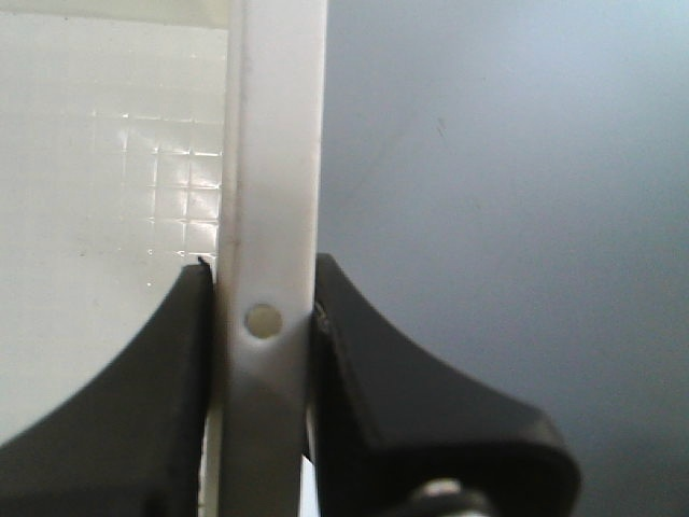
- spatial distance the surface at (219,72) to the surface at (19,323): 18 cm
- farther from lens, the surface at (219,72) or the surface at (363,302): the surface at (219,72)
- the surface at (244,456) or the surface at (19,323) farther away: the surface at (19,323)
